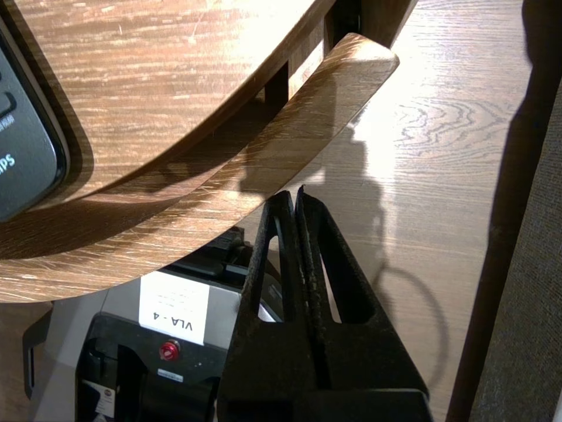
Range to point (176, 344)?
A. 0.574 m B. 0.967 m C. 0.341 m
A
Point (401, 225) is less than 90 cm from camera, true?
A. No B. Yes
B
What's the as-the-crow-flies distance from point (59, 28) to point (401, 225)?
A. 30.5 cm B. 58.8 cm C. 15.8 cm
B
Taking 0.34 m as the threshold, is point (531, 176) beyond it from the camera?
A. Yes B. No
A
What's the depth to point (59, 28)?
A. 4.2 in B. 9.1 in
A
